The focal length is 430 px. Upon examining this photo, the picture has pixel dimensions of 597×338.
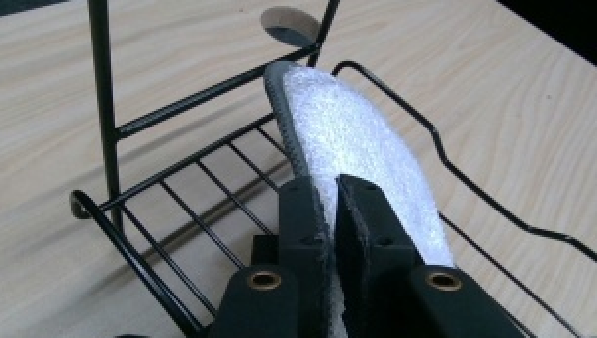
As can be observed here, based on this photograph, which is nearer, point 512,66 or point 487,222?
point 487,222

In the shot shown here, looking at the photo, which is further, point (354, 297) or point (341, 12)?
point (341, 12)

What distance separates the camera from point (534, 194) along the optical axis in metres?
0.28

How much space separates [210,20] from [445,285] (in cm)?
27.0

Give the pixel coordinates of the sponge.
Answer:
(364, 135)

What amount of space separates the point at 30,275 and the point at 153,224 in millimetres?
51

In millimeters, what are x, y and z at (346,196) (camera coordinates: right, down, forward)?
(11, 6, 97)

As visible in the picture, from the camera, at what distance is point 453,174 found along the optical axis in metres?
0.27

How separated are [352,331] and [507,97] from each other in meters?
0.31

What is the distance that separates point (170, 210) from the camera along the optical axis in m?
0.20

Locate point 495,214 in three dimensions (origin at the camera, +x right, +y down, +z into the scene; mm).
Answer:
(117, 27, 257)

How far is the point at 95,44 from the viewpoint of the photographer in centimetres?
10.9

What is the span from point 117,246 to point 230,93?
0.496 feet

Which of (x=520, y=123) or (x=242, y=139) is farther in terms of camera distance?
(x=520, y=123)

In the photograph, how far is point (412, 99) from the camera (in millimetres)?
306

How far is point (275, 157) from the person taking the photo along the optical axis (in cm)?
23.5

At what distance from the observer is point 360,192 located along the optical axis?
98mm

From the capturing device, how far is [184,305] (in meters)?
0.17
